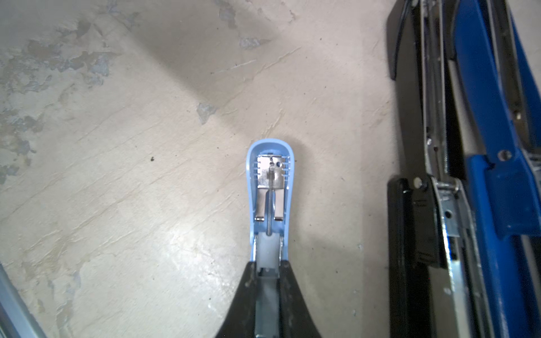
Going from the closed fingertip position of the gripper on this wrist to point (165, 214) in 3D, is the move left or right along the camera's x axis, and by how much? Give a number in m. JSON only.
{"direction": "left", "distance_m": 0.073}

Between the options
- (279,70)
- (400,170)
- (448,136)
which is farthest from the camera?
(279,70)

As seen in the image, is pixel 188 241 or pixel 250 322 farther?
pixel 188 241

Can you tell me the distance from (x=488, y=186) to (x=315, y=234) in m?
0.110

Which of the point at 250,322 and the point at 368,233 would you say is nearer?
the point at 250,322

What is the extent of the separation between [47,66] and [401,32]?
0.996 ft

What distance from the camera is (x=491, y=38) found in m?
0.124

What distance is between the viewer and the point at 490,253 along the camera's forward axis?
0.366 ft

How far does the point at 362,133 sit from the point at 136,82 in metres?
0.191

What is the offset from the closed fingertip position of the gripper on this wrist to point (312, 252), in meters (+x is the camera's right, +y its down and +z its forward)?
(0.031, 0.003, 0.031)

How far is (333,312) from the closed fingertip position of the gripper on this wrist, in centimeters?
5.9

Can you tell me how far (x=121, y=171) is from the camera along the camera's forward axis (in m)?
0.147

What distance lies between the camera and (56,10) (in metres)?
0.190

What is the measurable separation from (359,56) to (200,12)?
0.488 ft

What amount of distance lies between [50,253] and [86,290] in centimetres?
4.0

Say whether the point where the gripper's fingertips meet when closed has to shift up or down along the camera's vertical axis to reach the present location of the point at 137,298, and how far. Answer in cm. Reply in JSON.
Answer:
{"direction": "down", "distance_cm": 3.2}

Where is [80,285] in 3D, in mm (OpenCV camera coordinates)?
(-129, 76, 131)

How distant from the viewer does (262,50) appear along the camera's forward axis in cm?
16.4

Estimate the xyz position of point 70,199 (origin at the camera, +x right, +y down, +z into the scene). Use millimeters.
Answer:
(-150, 24, 145)

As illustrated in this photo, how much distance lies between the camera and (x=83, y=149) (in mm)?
154

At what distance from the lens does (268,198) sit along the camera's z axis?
115mm

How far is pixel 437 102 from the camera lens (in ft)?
0.384

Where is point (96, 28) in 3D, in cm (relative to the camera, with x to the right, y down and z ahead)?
(-16.3, -12.3, 18.2)

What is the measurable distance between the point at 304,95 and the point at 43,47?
249 millimetres

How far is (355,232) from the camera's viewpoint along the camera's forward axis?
0.127 metres

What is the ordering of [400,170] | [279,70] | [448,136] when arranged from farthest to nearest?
[279,70] > [400,170] > [448,136]
